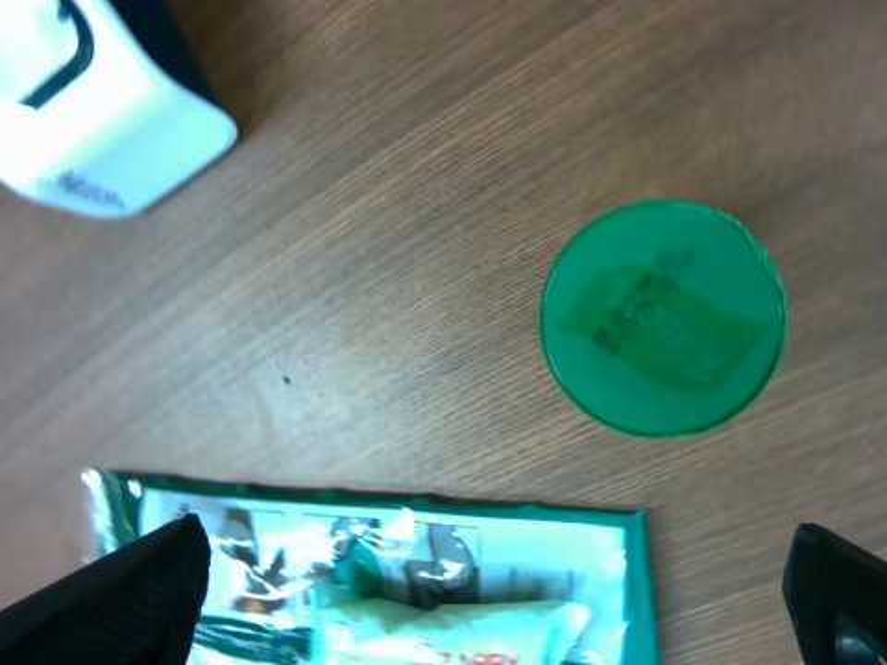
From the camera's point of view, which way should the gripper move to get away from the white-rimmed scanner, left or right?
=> Right.
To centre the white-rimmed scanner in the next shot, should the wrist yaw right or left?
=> Left.
